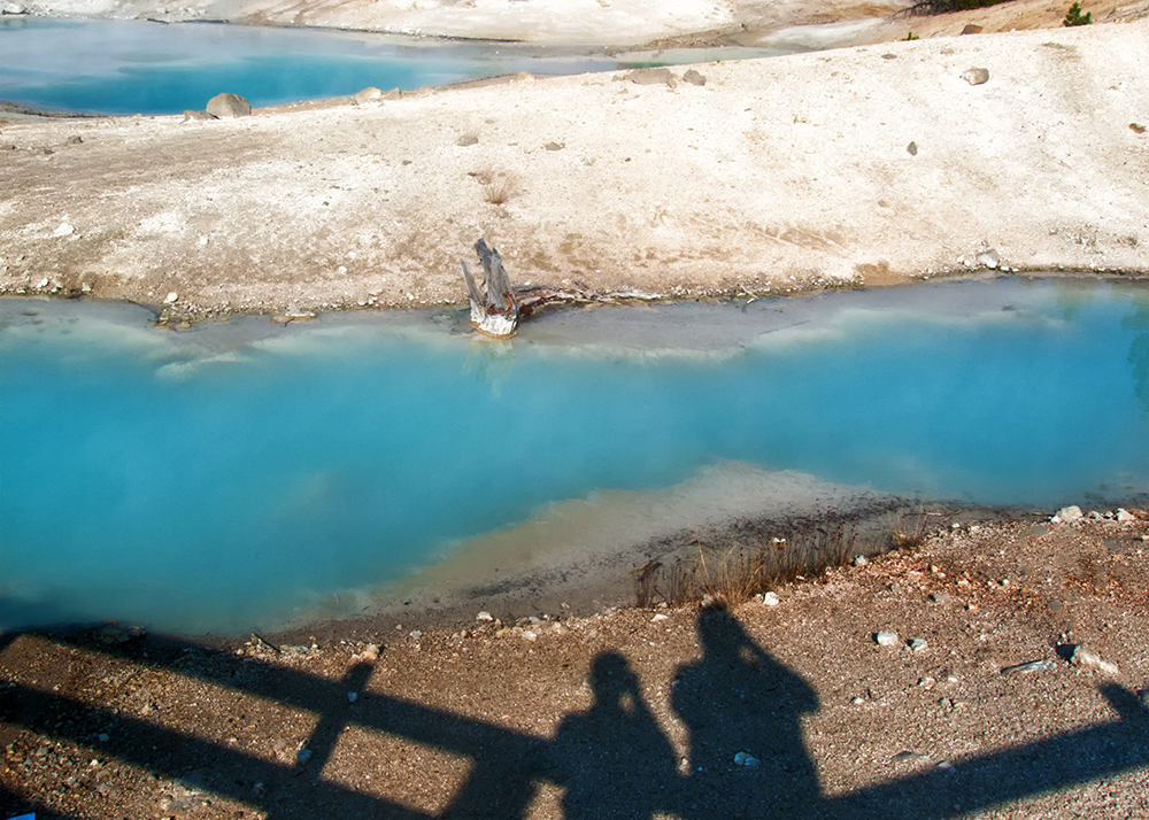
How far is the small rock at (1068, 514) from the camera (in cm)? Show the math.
Edges: (1050, 520), (1082, 512)
Real size ≈ 30.1 cm
Apparent size = √((1082 - 1050)² + (520 - 512)²) = 33 px
Focal length ≈ 840 px
Depth = focal length × real size / apparent size = 840 × 30.1 / 33 = 766.2 cm
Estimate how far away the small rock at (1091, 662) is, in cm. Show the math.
Edges: (1072, 652), (1118, 672)
Real size ≈ 33.4 cm
Apparent size = √((1118 - 1072)² + (672 - 652)²) = 50 px
Depth = focal length × real size / apparent size = 840 × 33.4 / 50 = 561.1 cm
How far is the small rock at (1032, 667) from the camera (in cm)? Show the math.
Edges: (1002, 671), (1055, 663)
Real size ≈ 36.8 cm
Apparent size = √((1055 - 1002)² + (671 - 663)²) = 54 px
Depth = focal length × real size / apparent size = 840 × 36.8 / 54 = 572.4 cm
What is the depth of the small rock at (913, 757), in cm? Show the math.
Edges: (891, 757), (930, 758)
Real size ≈ 23.4 cm
Apparent size = √((930 - 891)² + (758 - 757)²) = 39 px
Depth = focal length × real size / apparent size = 840 × 23.4 / 39 = 504.0 cm
